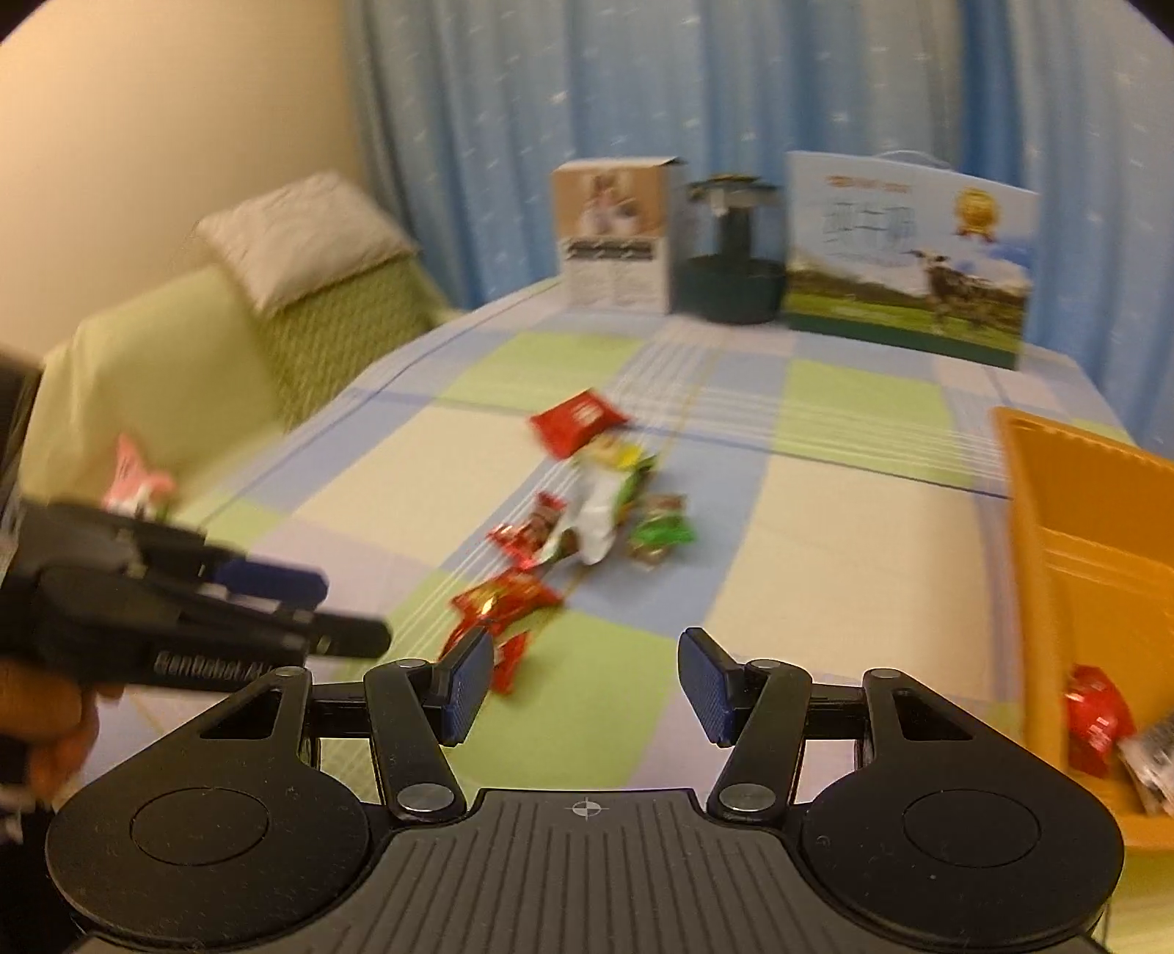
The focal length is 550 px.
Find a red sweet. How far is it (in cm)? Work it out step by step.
Pixel: (580, 419)
Edge pixels: (542, 441), (608, 403)
Span in pixels = √((608 - 542)² + (441 - 403)²) = 76 px
Physical span ≈ 5.5 cm
Depth = focal length × physical span / span in pixels = 550 × 5.5 / 76 = 39.8 cm
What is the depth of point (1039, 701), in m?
0.12
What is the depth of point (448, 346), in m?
0.59
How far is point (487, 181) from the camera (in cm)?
114.0
